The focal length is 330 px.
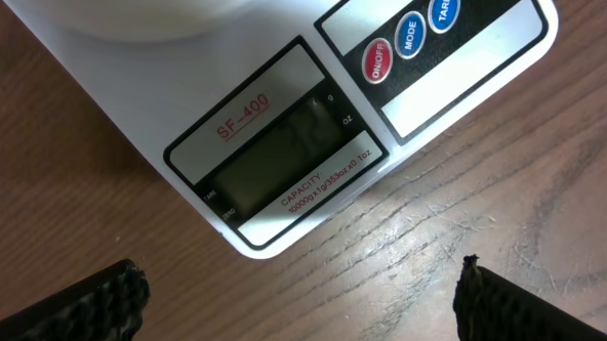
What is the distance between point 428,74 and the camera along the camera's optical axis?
4.81 inches

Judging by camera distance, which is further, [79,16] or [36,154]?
[36,154]

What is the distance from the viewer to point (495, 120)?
0.468 feet

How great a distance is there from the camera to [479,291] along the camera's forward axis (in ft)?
0.292

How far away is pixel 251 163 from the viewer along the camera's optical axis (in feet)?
0.420

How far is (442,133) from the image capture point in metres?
0.144

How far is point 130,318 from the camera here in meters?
0.093

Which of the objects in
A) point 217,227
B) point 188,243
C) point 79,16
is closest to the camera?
point 79,16

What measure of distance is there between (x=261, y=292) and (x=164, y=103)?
0.098 m

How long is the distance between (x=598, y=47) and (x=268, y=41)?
0.136 m

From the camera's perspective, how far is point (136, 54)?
11.6cm

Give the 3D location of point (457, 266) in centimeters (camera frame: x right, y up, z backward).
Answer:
(7.3, -4.6, -15.7)

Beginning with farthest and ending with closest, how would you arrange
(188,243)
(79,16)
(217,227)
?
1. (188,243)
2. (217,227)
3. (79,16)

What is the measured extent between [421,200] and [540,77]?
0.234ft

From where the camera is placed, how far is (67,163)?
0.489ft

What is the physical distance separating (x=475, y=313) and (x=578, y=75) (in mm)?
115

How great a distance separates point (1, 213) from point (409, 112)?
188mm

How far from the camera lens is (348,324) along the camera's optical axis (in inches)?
6.49

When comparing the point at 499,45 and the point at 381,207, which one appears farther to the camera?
the point at 381,207

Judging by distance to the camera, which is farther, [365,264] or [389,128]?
[365,264]

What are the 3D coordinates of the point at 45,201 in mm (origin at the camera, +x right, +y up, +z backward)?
(-119, -14, -153)

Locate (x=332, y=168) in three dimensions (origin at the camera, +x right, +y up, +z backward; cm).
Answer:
(1.1, 0.1, -13.1)

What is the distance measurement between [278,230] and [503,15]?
11.7 cm
